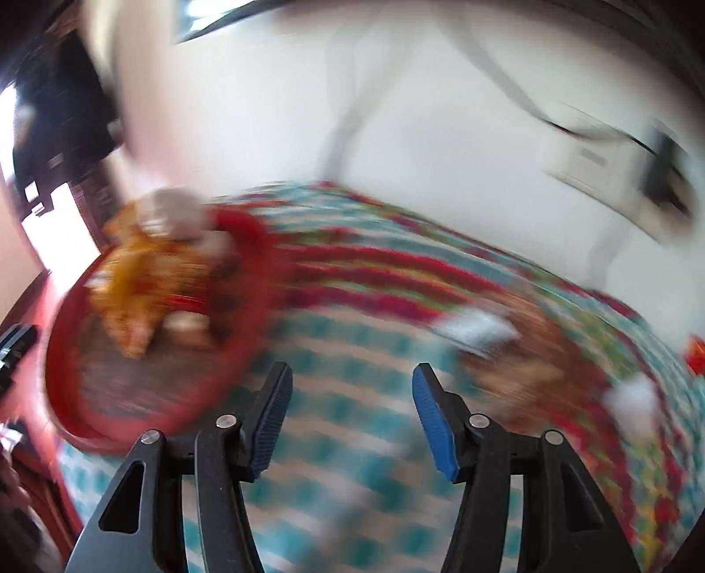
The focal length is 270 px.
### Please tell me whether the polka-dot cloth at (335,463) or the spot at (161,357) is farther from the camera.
the spot at (161,357)

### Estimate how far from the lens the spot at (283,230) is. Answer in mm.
Around 329 millimeters.

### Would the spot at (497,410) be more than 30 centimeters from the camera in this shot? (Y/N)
N

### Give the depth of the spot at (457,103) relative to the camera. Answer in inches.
The depth is 8.9 inches.

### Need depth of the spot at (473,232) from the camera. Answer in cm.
About 32.5 centimeters.

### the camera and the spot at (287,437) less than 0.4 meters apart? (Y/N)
Y

